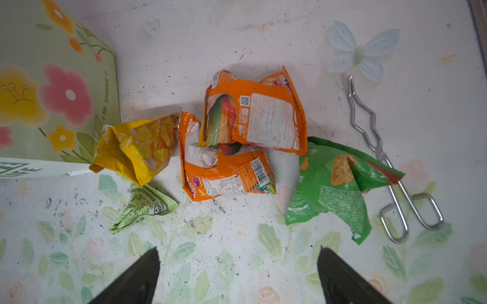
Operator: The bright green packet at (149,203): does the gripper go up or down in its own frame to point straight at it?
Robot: down
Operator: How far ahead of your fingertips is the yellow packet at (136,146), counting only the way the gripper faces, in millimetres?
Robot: 110
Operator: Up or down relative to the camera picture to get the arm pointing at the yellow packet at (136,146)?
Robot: up
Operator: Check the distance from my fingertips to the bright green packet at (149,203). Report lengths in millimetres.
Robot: 212
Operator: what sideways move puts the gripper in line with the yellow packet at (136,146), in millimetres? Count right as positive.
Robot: -108
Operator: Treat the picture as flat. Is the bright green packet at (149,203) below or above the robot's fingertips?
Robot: above
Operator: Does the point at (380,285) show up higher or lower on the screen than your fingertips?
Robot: lower
